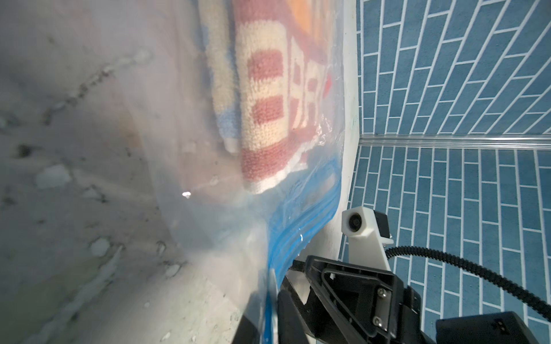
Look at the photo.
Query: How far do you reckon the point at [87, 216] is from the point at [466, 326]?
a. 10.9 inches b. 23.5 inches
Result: a
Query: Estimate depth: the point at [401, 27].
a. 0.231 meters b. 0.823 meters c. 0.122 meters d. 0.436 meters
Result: d
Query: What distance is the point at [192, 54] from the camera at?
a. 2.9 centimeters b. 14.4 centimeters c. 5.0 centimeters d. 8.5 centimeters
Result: d
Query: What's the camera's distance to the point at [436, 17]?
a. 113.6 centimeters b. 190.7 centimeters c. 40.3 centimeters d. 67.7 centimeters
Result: c
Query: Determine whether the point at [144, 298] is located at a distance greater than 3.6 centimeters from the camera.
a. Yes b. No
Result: a
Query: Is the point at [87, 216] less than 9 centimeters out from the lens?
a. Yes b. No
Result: a
